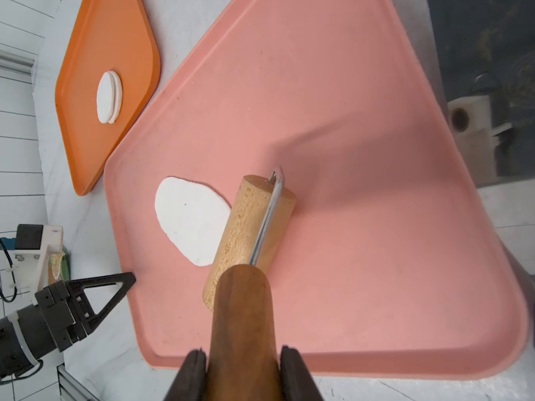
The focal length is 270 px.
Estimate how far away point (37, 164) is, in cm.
68.2
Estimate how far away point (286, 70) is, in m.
0.202
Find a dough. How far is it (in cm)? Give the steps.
Position in the image: (191, 210)
Edge pixels: (177, 248), (199, 183)
Apparent size = √((199 − 177)² + (248 − 183)²) = 69 px
Real size ≈ 7.5 cm
Depth = focal length × real size ÷ apparent size = 270 × 7.5 ÷ 69 = 29.3 cm
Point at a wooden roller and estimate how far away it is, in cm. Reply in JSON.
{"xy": [255, 190], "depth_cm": 16.6}
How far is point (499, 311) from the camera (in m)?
0.131
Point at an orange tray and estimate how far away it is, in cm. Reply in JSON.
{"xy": [112, 41], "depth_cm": 38.6}
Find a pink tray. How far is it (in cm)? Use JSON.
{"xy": [300, 88], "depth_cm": 19.6}
